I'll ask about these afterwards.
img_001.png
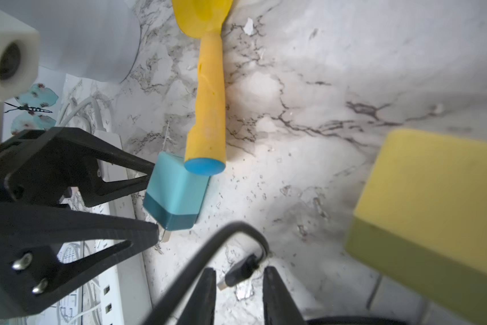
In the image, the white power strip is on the left.
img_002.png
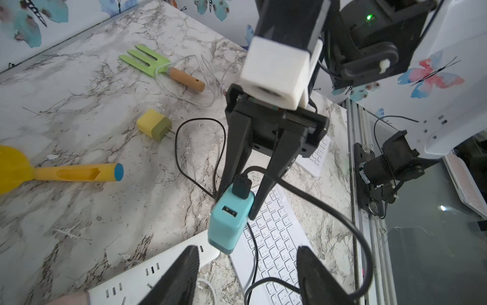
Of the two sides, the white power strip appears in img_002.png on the left.
